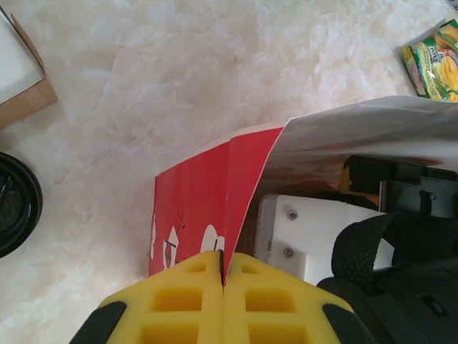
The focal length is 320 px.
If horizontal pixel positions are counted from the image's left edge, is the round black lid's value smaller or larger than the gripper's? smaller
If a marble started at the round black lid and rolled straight toward the left edge of the photo, would it cross the photo's centre line? no
